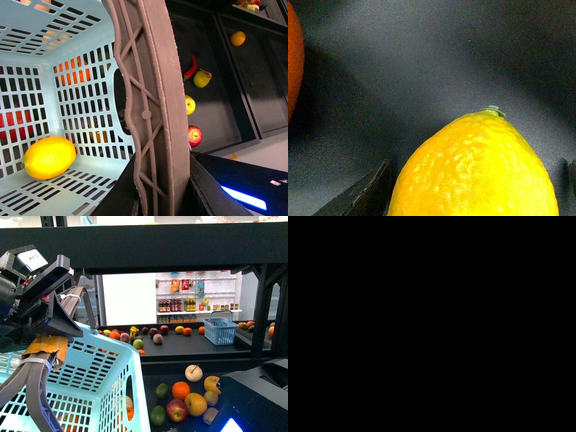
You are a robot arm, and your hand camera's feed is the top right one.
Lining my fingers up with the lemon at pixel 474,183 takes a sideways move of 0.004 m to the left.
